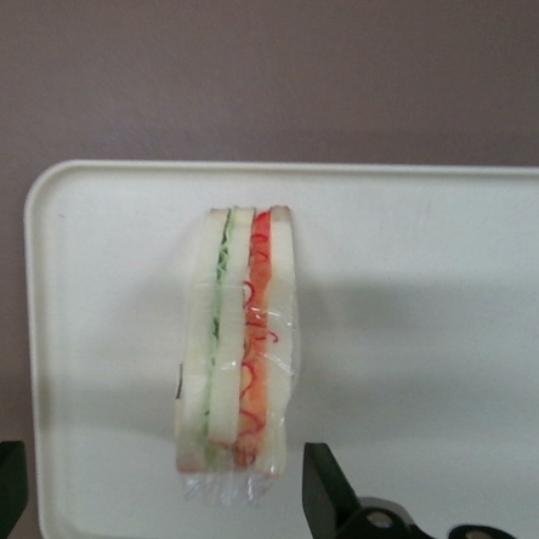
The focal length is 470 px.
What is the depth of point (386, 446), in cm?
29.3
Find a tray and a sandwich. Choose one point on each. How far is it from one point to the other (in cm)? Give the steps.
Tray: pixel (418, 243), depth ≈ 27.1 cm
Sandwich: pixel (236, 352), depth ≈ 21.0 cm
Gap across the image ≈ 12.3 cm
Depth gap = 27.1 - 21.0 = 6.1 cm
Total distance = √(gap across the image² + depth gap²) = √(12.3² + 6.1²) = 13.7 cm
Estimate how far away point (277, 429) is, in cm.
19.8
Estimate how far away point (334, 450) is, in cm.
29.7
